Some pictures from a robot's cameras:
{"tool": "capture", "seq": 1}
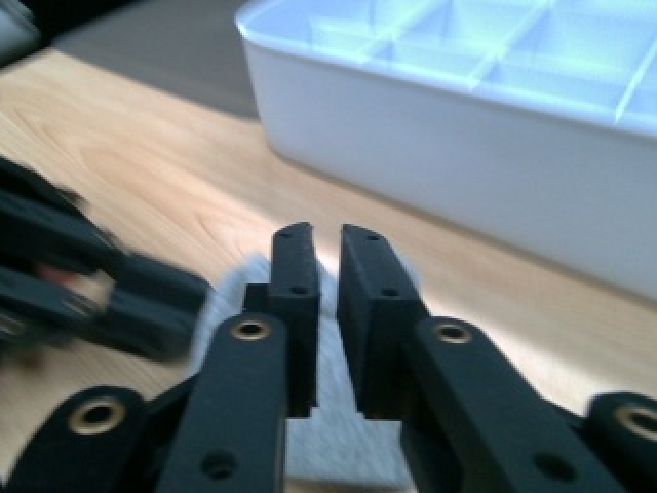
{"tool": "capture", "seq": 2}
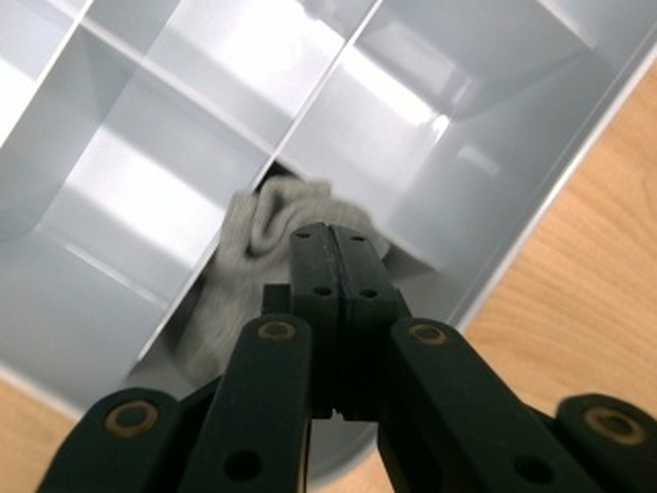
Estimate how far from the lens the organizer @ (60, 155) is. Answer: 144 millimetres
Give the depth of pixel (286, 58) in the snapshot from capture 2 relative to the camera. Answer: 171 millimetres
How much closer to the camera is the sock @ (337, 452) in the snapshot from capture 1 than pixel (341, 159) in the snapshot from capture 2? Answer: 39 millimetres
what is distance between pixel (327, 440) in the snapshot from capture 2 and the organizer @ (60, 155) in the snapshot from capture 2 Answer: 126 millimetres
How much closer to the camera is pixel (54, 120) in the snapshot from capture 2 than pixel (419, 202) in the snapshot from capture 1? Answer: 104 millimetres
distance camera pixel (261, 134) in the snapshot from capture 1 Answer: 300 millimetres
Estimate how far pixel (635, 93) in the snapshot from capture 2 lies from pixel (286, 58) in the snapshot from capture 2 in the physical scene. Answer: 152 millimetres
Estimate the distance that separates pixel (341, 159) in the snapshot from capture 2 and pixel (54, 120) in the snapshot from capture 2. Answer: 102 millimetres
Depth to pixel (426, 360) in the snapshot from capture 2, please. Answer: 65 millimetres
